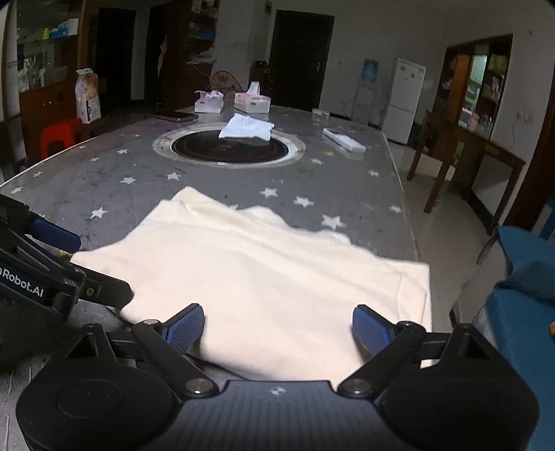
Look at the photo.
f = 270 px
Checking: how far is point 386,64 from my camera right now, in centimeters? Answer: 373.9
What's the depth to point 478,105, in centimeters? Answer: 235.7
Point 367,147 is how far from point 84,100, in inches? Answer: 85.9
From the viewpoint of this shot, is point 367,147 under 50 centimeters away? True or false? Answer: False.
